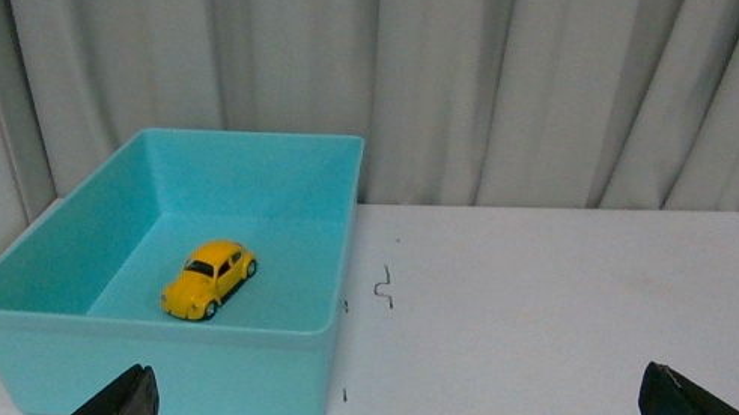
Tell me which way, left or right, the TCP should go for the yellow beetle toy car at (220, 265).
left
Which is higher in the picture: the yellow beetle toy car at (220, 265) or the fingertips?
the yellow beetle toy car at (220, 265)
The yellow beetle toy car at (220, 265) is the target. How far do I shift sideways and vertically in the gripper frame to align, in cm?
10.5 to the left, 20.1 down
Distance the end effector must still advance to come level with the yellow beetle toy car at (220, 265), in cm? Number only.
35.3
